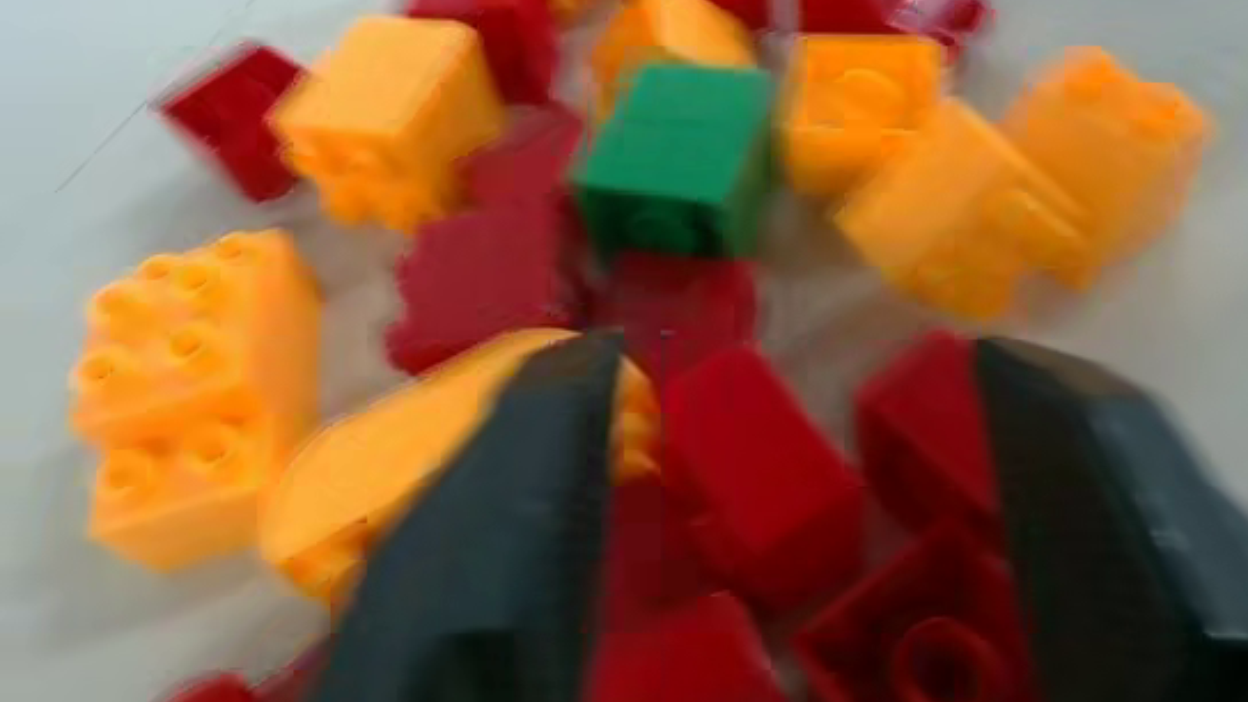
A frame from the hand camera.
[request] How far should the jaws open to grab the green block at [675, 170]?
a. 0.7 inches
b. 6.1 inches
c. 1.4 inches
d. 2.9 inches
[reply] c
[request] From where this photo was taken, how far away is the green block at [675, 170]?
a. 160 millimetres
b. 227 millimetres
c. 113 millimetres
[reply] a
